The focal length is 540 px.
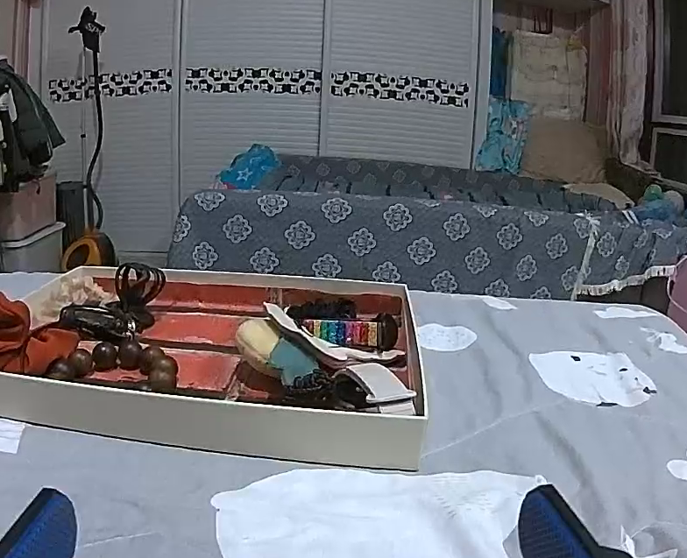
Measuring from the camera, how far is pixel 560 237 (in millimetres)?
1597

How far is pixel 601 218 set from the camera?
1.68 metres

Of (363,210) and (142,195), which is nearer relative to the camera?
(363,210)

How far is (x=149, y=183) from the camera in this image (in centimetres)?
340.7

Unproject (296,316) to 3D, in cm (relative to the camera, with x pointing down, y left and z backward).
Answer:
(3.2, 4.0, -45.8)

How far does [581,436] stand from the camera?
1.016 ft

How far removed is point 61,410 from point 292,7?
135.36 inches

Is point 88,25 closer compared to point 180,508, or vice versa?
point 180,508

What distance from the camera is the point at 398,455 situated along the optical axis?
0.28 metres

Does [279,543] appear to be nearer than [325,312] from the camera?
Yes

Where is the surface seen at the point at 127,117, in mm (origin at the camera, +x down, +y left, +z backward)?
(-1105, 1400, -3293)

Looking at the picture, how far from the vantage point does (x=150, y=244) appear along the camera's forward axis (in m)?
3.51

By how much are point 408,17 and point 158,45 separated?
162.8 centimetres

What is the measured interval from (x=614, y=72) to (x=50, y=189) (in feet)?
11.80

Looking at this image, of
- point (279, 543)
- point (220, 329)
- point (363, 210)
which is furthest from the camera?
point (363, 210)

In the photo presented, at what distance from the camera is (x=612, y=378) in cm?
39.2

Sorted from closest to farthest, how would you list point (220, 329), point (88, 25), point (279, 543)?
point (279, 543) < point (220, 329) < point (88, 25)

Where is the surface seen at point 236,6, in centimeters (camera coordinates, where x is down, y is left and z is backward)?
(-178.7, 64.7, -315.6)

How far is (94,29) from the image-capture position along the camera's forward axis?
2.64 meters

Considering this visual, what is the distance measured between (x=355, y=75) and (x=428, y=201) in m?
2.07

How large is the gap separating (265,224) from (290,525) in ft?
4.40

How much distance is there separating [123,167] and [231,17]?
48.52 inches

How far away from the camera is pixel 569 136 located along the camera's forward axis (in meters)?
3.43
